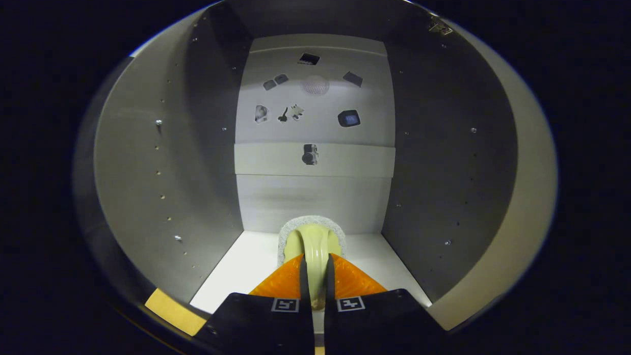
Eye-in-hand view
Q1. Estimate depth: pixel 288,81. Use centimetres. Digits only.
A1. 30.8

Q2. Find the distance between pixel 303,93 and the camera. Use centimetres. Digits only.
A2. 31.6

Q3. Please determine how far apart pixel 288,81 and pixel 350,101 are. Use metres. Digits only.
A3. 0.145

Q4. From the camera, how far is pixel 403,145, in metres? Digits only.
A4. 0.298

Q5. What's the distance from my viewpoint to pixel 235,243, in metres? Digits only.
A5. 0.311

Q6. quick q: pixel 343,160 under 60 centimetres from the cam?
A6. Yes.

